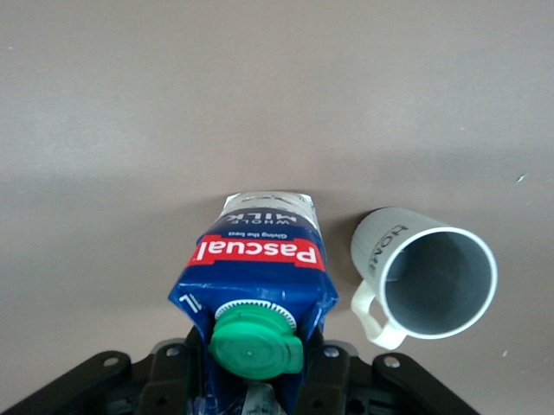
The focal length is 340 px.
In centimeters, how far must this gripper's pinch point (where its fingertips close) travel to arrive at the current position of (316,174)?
17.9

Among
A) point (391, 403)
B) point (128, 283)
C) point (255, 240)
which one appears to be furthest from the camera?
point (128, 283)

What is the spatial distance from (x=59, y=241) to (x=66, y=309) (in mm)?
69

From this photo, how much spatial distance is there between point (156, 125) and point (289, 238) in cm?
20.6

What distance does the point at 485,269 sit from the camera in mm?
237

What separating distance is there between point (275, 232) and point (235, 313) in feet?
0.147

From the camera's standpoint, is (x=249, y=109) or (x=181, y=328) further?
(x=181, y=328)

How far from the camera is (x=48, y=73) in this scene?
0.284 m

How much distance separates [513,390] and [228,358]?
387 millimetres

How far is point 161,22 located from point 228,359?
0.278 metres

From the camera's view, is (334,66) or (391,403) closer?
(391,403)

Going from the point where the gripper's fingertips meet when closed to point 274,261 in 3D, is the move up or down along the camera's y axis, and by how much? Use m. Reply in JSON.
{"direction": "up", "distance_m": 0.043}

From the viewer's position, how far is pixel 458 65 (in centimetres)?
29.6

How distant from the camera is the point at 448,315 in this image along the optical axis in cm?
25.5

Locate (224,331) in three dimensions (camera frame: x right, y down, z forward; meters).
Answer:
(-0.019, 0.042, 0.117)

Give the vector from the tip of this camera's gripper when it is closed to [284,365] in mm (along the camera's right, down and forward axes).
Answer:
(12, -7, -44)

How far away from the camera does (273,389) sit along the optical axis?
132mm

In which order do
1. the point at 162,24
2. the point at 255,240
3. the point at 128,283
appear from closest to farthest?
1. the point at 255,240
2. the point at 162,24
3. the point at 128,283

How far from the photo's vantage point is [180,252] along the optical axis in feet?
1.037

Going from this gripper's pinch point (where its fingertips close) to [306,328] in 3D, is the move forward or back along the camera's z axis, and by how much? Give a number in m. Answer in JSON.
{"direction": "back", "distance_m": 0.042}

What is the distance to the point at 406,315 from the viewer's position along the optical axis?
0.867 feet

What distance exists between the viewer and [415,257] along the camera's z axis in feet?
1.047

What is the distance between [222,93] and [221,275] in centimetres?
21.2

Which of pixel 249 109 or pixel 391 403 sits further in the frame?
pixel 249 109

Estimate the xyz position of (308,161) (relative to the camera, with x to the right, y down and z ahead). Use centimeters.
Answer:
(2.6, -4.5, 30.6)

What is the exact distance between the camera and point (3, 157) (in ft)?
0.967

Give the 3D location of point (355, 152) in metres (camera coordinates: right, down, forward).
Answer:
(0.069, -0.054, 0.306)
